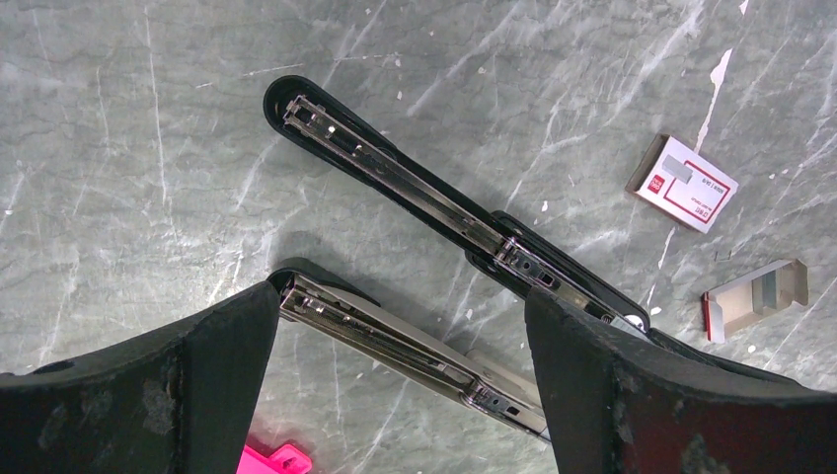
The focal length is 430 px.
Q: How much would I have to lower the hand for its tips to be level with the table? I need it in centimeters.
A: 9.8 cm
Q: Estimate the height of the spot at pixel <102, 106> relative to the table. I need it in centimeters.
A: 0.0 cm
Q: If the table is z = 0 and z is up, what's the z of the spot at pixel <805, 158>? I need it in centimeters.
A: 0.0 cm
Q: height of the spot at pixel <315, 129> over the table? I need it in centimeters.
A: 2.6 cm
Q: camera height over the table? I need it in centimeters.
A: 23.2 cm
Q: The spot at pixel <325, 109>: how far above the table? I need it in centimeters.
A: 2.3 cm
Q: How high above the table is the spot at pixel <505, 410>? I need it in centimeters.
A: 2.7 cm
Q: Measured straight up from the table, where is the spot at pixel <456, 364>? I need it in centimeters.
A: 2.1 cm
